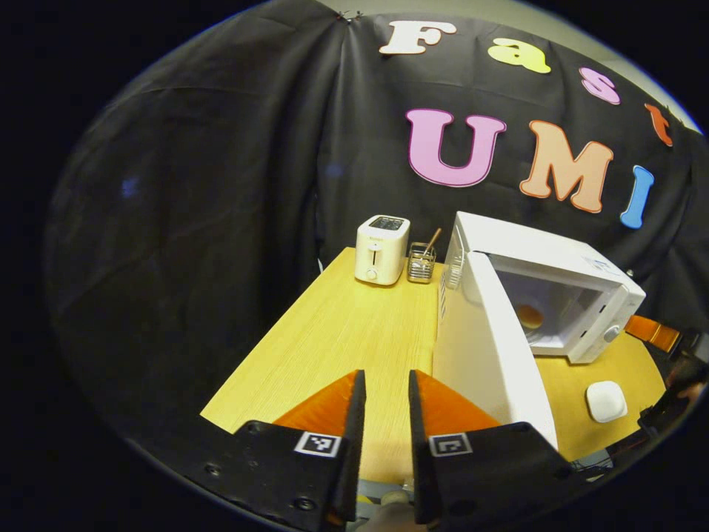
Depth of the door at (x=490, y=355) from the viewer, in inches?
I'd estimate 5.5 inches.
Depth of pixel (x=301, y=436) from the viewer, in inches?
I'd estimate 2.5 inches.
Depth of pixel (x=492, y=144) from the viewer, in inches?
I'd estimate 21.1 inches.
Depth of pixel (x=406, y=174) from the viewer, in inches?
I'd estimate 27.9 inches.
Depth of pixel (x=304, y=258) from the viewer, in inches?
I'd estimate 34.3 inches.
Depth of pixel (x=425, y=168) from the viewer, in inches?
I'd estimate 26.6 inches.
